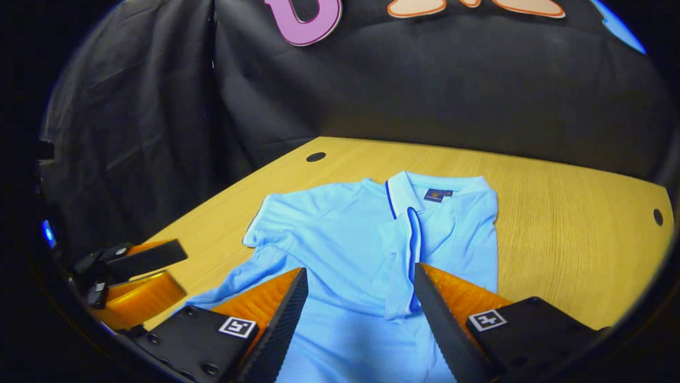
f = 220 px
I need to know which of the surface at 353,300 and the light-blue polo shirt at 360,246 is farther from the camera.
Answer:
The light-blue polo shirt at 360,246 is deeper.
Please report the distance between the lens and the surface at 423,141. Measure in cm.
Answer:
The depth is 47.8 cm.
How much farther into the scene does the surface at 367,69 lie than the surface at 422,217 (cm)?
Answer:
14.3 cm behind.
Estimate the distance between the camera and the surface at 530,217. Measure in cm.
Answer:
Looks like 21.5 cm.
